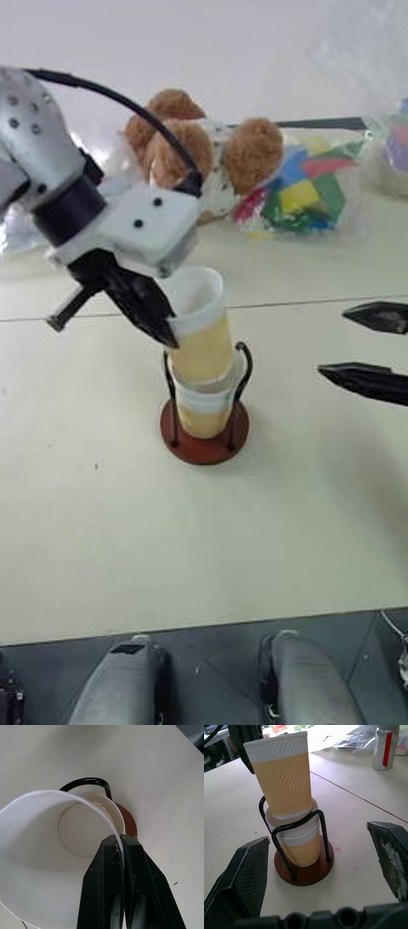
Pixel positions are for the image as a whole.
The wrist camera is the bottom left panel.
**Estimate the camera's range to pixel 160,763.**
26 cm.

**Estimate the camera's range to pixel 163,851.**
24 cm.

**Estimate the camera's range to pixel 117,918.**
6 cm.

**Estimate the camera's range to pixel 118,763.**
26 cm.

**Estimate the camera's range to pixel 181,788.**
25 cm.

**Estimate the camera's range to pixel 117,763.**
26 cm.

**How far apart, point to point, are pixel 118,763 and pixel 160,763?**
6 cm.

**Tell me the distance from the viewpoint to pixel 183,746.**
26 cm.

